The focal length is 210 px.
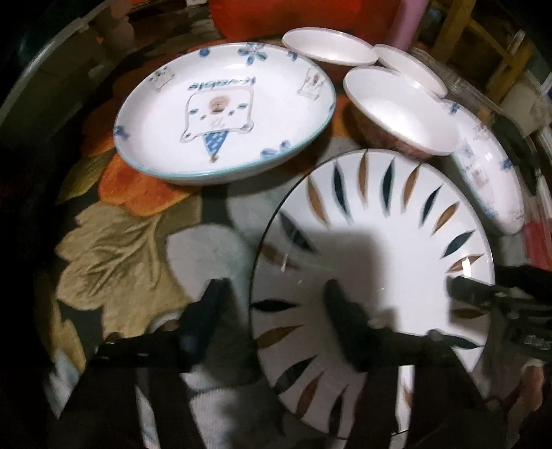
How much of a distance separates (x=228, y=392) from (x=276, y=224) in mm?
112

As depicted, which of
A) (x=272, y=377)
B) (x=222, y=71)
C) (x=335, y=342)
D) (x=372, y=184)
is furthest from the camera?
(x=222, y=71)

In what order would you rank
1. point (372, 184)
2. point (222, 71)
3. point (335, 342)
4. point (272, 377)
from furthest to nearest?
point (222, 71), point (372, 184), point (335, 342), point (272, 377)

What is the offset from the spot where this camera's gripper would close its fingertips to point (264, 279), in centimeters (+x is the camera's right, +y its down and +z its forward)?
(-0.6, -1.0, -2.6)

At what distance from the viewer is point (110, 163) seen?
153 millimetres

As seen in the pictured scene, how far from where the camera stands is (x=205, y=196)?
0.484ft

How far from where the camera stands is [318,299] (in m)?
0.125

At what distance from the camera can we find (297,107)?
0.547ft

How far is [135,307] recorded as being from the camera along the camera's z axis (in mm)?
119

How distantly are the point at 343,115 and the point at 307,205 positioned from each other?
0.413 ft

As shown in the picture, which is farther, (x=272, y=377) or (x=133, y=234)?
(x=133, y=234)

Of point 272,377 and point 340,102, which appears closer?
point 272,377

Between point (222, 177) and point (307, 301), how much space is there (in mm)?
88

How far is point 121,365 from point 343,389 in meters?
0.123

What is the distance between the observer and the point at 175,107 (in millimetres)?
163

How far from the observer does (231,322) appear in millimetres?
122

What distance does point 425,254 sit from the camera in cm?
13.8

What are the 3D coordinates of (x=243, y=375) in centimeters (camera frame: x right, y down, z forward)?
(-2.0, 9.2, 11.1)

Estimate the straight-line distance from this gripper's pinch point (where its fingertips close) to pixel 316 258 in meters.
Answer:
0.031

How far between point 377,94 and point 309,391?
243 mm

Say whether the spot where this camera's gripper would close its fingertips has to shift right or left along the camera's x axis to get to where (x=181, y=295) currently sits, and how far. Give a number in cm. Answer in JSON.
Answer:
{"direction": "left", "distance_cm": 6.1}

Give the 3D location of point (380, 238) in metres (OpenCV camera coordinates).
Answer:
(0.076, 0.006, 0.142)

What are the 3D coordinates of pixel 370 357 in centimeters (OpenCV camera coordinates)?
(3.5, 4.8, 6.4)

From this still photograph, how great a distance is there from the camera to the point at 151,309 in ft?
0.394

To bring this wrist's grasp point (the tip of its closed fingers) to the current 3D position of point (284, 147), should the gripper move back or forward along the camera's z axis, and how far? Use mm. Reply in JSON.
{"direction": "forward", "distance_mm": 21}

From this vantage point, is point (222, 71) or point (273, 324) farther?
point (222, 71)

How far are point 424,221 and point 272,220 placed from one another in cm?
12.8
